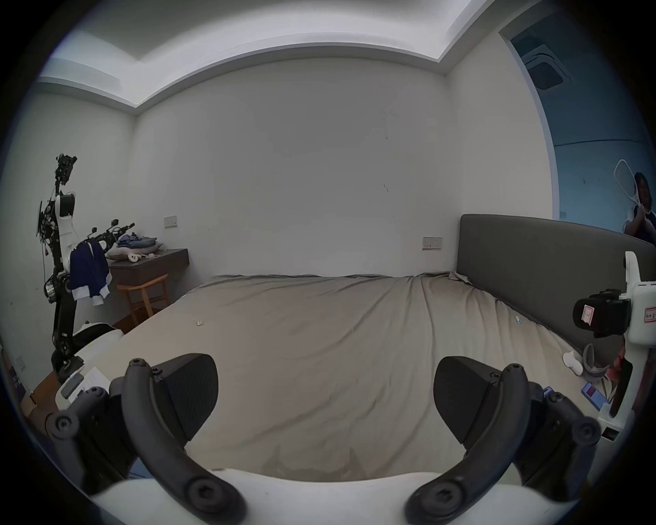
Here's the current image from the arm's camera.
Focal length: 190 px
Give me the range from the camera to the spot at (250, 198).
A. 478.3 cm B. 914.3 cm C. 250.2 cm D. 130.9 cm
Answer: D
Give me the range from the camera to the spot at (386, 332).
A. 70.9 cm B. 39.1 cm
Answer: A
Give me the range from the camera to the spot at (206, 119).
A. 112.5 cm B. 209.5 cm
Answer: A
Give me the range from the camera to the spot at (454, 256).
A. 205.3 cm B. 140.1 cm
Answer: B
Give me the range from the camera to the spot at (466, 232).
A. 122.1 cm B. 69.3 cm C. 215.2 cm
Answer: A
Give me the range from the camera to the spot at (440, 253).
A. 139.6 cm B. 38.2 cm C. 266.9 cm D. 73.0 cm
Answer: A
